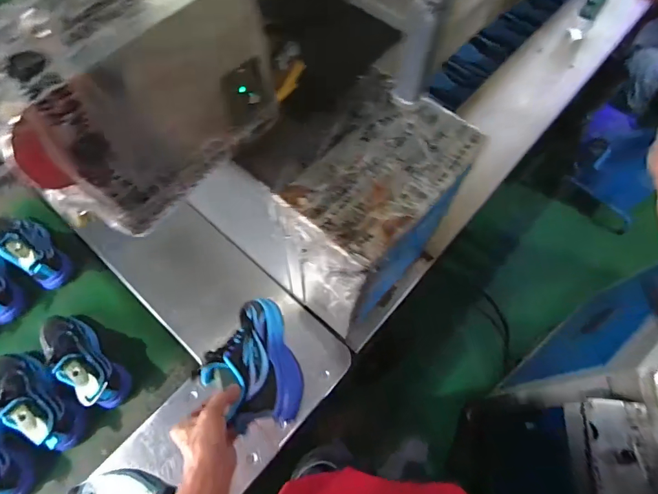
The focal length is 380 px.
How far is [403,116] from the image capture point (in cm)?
58.8

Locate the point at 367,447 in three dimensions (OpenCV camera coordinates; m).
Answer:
(0.152, 0.792, 1.491)

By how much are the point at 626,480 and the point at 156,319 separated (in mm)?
942

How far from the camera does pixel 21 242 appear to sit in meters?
0.847

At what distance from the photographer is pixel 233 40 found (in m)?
0.395

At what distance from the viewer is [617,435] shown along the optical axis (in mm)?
668

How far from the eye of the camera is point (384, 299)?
0.890m

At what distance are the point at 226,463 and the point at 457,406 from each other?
1.293 meters

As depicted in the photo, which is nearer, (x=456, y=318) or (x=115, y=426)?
(x=115, y=426)

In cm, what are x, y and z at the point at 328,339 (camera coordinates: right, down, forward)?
(-0.1, 21.2, 86.5)

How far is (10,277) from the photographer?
907 mm

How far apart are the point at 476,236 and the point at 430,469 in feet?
2.976

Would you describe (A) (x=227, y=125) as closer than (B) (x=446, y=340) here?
Yes

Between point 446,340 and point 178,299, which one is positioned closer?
point 178,299

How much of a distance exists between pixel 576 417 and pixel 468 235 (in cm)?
91.7

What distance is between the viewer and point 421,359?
157.0 cm

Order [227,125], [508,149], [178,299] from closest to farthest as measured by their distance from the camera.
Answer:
1. [227,125]
2. [178,299]
3. [508,149]

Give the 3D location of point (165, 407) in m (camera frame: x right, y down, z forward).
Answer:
(-0.340, 0.332, 0.785)

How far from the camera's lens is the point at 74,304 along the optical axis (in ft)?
2.964

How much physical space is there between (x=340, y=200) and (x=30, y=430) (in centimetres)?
70.4

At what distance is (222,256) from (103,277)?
11.07 inches

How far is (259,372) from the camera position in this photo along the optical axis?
544 mm

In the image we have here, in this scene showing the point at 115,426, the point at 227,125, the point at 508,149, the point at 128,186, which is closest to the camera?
the point at 128,186
